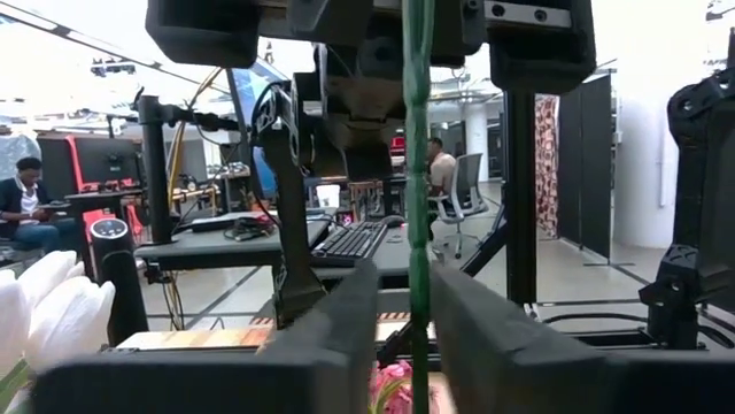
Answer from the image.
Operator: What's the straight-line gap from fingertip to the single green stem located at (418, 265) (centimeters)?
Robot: 0.8 cm.
